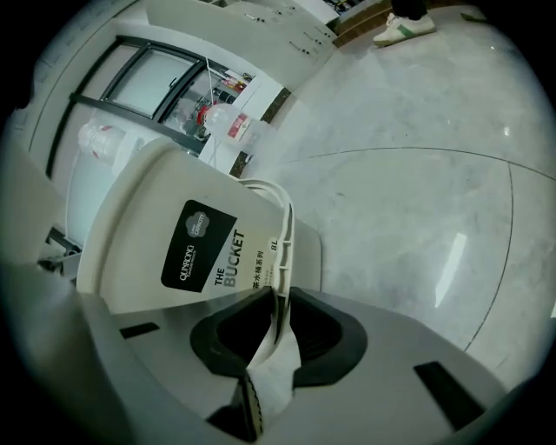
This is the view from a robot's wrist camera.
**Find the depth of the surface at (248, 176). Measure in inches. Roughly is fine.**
32

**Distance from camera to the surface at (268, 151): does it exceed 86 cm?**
no

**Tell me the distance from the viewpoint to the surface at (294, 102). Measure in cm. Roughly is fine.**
70

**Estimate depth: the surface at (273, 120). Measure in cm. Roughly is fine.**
102

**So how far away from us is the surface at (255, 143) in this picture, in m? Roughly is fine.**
0.87

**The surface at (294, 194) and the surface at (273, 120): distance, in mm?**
1142

